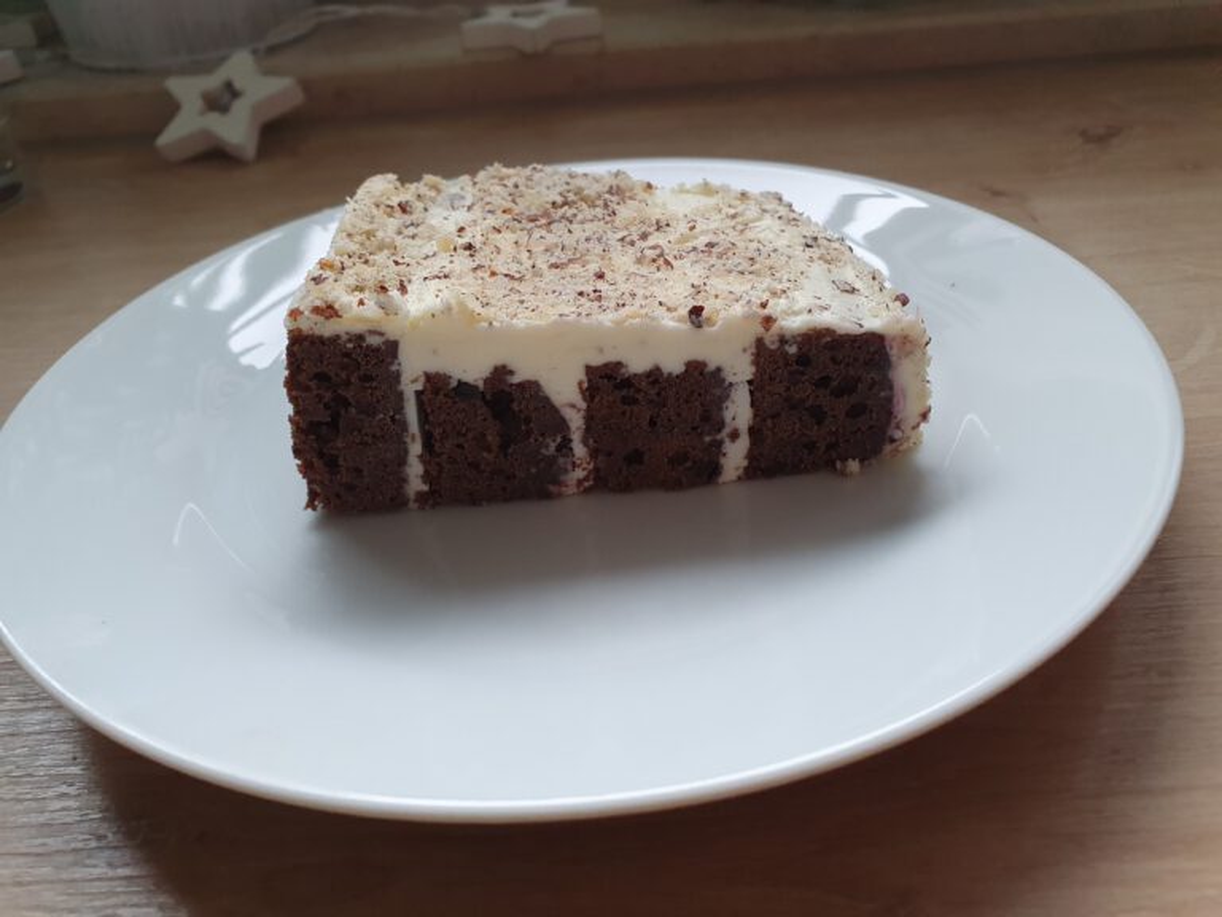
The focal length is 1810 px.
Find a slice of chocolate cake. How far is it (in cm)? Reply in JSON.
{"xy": [586, 343], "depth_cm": 29.4}
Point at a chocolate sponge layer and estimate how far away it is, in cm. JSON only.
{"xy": [533, 432], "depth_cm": 30.3}
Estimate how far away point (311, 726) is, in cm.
24.7
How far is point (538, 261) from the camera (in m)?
0.310
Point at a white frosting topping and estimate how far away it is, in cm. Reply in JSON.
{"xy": [594, 285], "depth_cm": 30.1}
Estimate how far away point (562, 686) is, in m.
0.258
